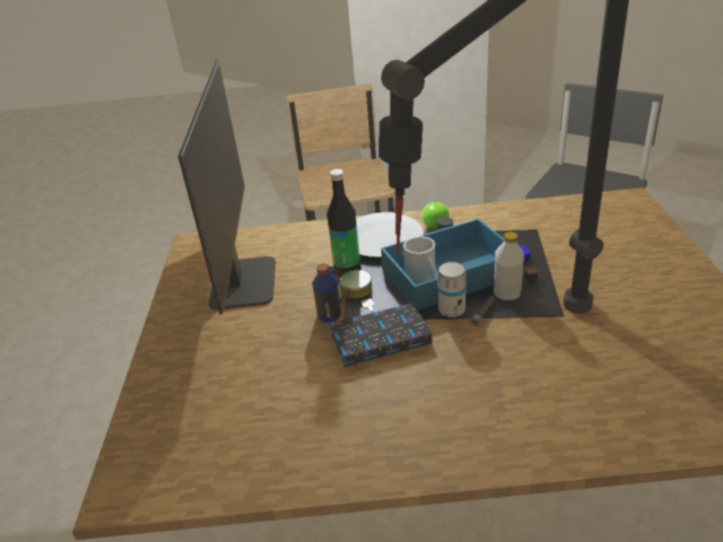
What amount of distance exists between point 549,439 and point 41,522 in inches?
72.97

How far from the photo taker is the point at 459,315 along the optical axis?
1555 millimetres

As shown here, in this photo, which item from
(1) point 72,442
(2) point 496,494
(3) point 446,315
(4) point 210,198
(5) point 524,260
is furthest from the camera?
(1) point 72,442

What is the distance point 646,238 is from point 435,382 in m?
0.806

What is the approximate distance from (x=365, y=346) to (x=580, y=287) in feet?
1.716

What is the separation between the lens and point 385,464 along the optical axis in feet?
4.003

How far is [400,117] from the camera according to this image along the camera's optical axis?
105.9 centimetres

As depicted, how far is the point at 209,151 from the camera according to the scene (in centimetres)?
146.1

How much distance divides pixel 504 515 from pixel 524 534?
8.8cm

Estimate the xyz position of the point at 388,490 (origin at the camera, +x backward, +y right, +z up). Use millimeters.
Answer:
(-1172, 48, -401)

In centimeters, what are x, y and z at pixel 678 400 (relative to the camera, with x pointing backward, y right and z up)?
(-129.2, 63.8, -26.0)

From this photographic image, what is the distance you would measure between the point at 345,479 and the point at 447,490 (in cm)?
19.1

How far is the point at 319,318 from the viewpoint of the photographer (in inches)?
62.74

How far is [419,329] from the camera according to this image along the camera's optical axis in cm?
148.5

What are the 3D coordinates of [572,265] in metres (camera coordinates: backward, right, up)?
(-1.697, 0.557, 0.013)

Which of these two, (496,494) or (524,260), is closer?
(496,494)

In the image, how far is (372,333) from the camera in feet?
4.875

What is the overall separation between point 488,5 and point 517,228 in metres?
0.921

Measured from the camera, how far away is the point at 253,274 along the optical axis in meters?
1.765

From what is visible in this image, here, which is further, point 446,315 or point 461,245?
point 461,245

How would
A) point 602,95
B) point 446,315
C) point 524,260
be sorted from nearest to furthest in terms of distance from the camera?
1. point 602,95
2. point 446,315
3. point 524,260

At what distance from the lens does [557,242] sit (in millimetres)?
1794

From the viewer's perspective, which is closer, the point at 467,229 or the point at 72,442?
the point at 467,229
